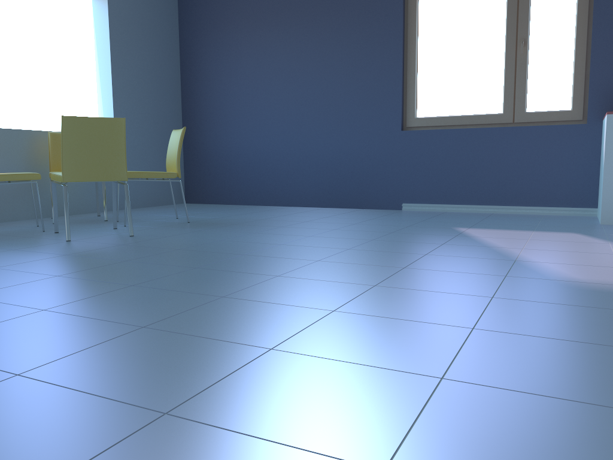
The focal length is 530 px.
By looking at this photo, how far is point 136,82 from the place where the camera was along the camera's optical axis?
5.22 metres

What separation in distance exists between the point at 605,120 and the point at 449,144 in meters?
1.24

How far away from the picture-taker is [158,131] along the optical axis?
5528 mm

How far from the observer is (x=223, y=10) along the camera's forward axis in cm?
544

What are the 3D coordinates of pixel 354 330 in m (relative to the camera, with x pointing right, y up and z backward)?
(0.12, -0.25, -1.35)

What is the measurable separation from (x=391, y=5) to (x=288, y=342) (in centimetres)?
415

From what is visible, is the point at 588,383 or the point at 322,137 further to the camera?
the point at 322,137

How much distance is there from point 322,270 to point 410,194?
9.32ft

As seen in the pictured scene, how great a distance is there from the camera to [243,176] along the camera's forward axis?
18.2 ft

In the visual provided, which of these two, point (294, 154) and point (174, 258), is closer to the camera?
point (174, 258)

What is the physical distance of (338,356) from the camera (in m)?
1.17

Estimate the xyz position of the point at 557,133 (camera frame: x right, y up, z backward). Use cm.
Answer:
(198, 76, -419)

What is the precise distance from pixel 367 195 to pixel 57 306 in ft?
12.0

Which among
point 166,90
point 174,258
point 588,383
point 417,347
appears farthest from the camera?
point 166,90

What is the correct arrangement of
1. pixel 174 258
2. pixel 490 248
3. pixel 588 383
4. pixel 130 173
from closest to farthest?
pixel 588 383, pixel 174 258, pixel 490 248, pixel 130 173

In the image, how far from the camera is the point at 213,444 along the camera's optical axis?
0.80 metres

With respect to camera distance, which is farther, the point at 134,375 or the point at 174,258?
the point at 174,258

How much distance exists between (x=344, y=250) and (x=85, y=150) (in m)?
1.60

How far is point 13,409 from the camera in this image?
0.92 meters

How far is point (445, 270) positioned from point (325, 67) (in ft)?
11.1

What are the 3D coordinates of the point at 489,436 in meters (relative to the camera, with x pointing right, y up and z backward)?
(0.28, -0.32, -0.82)

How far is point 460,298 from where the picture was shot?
166 centimetres

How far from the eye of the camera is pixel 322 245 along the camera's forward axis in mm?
2756
